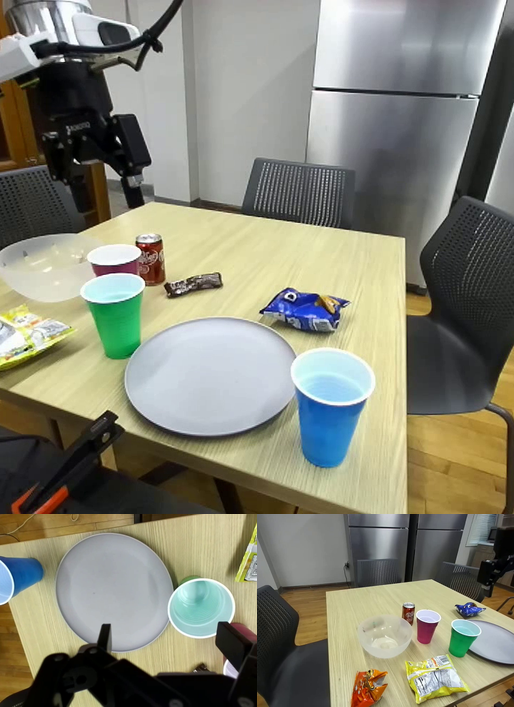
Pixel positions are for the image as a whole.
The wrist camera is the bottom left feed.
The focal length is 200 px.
<question>Work out whether the spot at (5, 671) or the blue cup located at (25, 573) is the more distant one.</question>
<answer>The more distant is the spot at (5, 671).</answer>
<question>the green cup located at (202, 607) further than 0.2 m from cam</question>
<answer>Yes</answer>
<question>closer to camera: the gray plate located at (114, 591) or the spot at (18, 665)?</question>
<answer>Going with the gray plate located at (114, 591).</answer>
<question>Report the depth value at the spot at (239, 682).</question>
<answer>Roughly 0.080 m from the viewpoint.</answer>
<question>Say which is nearer to the lens: the spot at (164, 604) or the spot at (2, 534).</question>
<answer>The spot at (164, 604) is nearer.</answer>
<question>How far is the spot at (240, 679) from where the picture was taken?</question>
<answer>Approximately 0.083 m.</answer>
